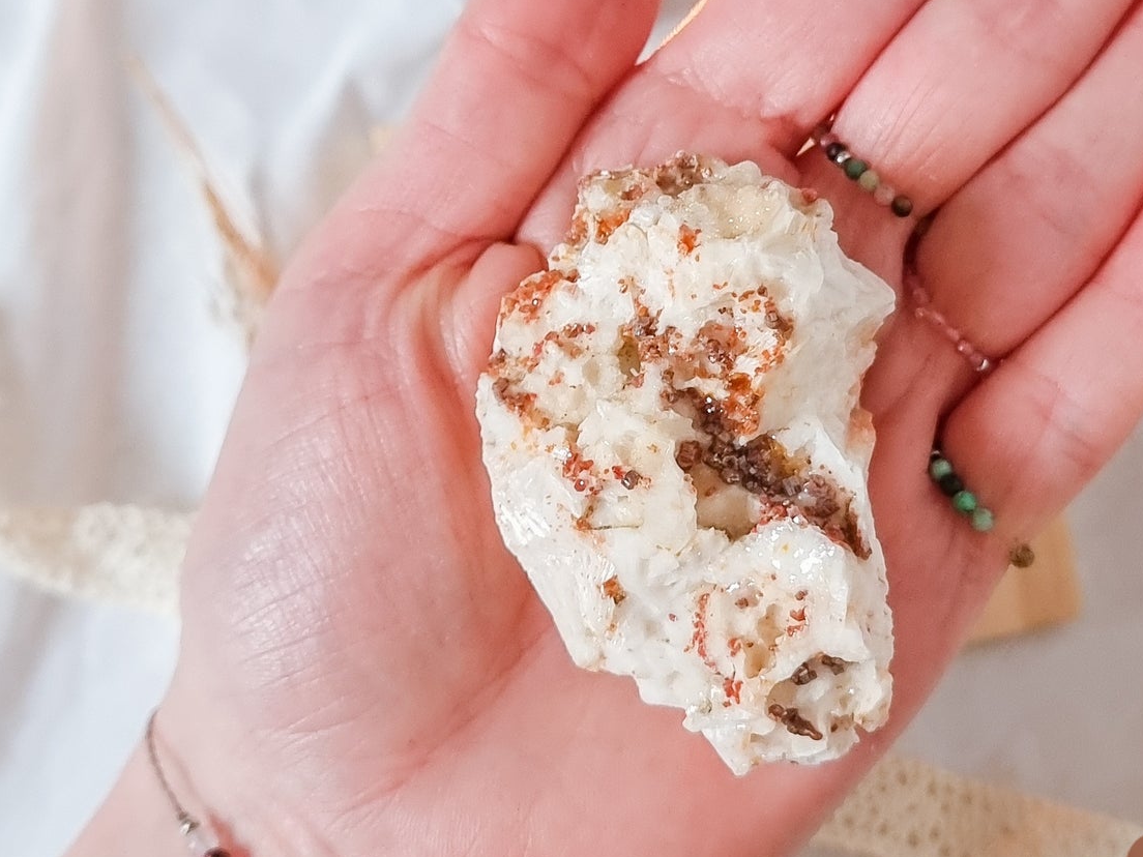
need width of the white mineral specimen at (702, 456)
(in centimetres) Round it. 4 centimetres
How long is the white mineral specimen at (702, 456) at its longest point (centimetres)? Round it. 6 centimetres
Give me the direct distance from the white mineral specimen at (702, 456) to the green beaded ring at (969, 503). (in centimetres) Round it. 4 centimetres
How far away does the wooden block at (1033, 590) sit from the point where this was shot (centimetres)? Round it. 32 centimetres
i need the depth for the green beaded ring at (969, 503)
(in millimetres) 271 millimetres
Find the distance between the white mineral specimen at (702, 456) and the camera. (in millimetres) 248 millimetres
